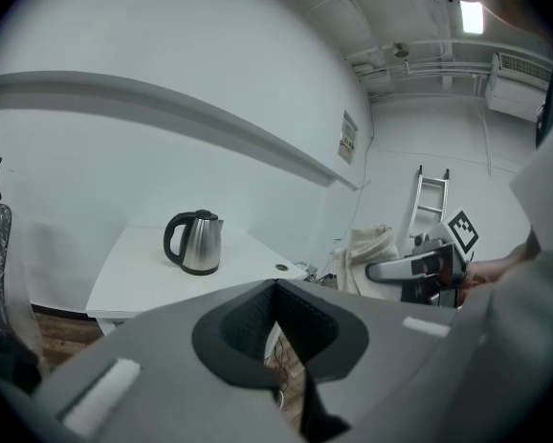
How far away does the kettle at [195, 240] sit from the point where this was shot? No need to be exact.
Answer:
44 centimetres
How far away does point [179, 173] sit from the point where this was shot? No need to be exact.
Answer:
67 centimetres
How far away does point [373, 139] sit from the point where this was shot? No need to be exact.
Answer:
169 centimetres
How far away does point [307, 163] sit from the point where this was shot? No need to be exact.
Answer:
124 centimetres
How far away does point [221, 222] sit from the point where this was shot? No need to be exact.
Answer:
53 centimetres
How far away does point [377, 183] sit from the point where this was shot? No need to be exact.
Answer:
169 centimetres
